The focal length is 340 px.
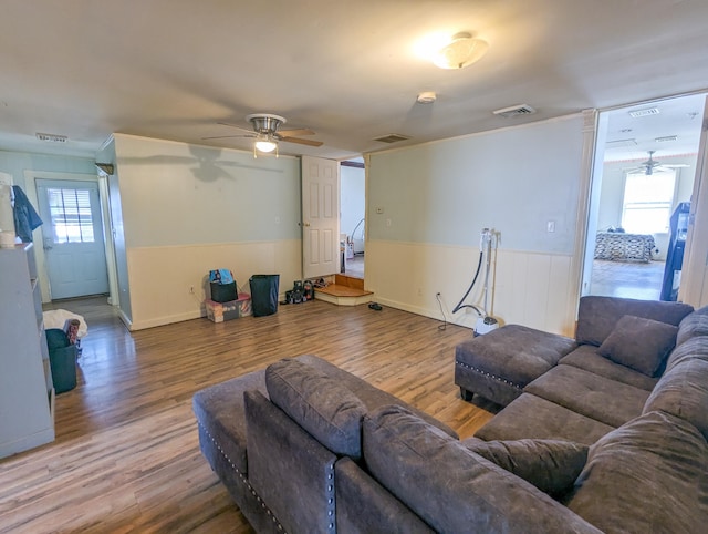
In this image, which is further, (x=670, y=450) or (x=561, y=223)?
(x=561, y=223)

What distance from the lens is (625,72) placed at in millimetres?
2404

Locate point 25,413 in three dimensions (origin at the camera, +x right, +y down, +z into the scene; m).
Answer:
(-2.08, 0.93, 2.17)

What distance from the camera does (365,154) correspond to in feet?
17.9

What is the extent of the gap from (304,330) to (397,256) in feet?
6.16

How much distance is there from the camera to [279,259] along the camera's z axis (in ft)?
18.9

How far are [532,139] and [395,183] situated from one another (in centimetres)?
194

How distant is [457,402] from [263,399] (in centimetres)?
183

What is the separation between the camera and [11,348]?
2.10 metres

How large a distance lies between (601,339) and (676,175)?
8690mm

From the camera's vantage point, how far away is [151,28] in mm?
1824

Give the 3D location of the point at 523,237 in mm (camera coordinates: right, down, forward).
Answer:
(1942, -335, 3924)

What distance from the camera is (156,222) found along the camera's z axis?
4.46 m

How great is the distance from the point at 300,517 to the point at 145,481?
1272 millimetres

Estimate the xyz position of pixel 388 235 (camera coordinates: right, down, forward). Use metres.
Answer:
(0.55, -0.49, 5.37)

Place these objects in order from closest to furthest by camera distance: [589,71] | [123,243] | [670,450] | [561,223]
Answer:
[670,450] → [589,71] → [561,223] → [123,243]

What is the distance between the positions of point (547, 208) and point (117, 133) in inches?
195

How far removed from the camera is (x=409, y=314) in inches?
200

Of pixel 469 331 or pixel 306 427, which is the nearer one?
pixel 306 427

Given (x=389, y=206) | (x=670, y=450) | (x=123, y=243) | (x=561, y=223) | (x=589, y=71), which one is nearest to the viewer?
(x=670, y=450)

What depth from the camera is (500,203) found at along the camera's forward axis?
4.07m

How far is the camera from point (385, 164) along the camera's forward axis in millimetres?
5246

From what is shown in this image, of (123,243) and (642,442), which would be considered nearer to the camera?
(642,442)
